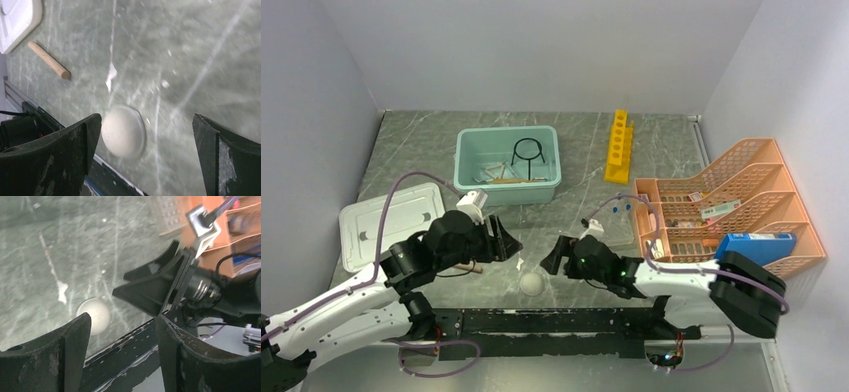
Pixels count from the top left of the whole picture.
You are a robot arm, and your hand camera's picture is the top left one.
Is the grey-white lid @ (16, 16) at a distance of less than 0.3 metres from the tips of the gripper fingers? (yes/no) No
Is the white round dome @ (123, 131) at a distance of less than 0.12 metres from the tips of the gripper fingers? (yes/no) Yes
